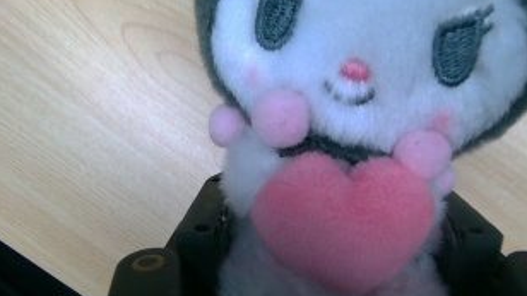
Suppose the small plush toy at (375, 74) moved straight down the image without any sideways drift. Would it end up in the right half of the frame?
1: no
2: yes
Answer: 2: yes
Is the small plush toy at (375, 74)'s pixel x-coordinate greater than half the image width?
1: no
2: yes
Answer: 2: yes
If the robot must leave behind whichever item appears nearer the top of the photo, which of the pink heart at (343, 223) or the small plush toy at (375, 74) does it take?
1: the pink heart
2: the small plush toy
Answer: 1: the pink heart
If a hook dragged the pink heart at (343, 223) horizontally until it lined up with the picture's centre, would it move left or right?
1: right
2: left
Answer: 2: left
